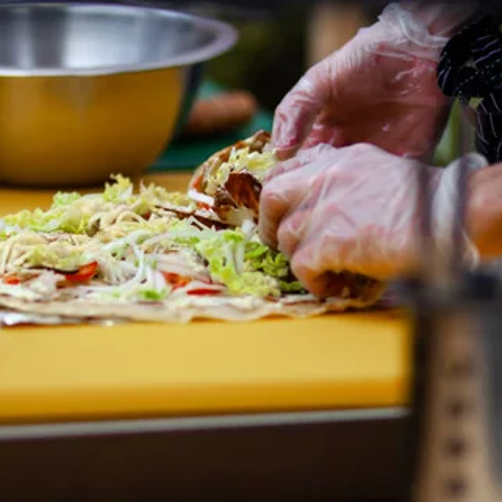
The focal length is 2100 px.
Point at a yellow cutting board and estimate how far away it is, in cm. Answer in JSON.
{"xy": [119, 349], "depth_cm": 122.8}
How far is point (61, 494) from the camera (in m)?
1.123
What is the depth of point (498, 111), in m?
1.518
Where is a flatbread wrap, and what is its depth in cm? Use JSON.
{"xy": [124, 251], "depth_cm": 139.0}
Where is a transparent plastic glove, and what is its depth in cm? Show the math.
Location: (354, 213)
Edges: (260, 229), (485, 164)
Apparent size = sqrt((485 - 260)^2 + (229 - 164)^2) = 234 px
True size: about 14.5 cm
Depth = focal length * true size / apparent size = 2100 * 14.5 / 234 = 130.1 cm
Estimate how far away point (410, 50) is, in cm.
156.9
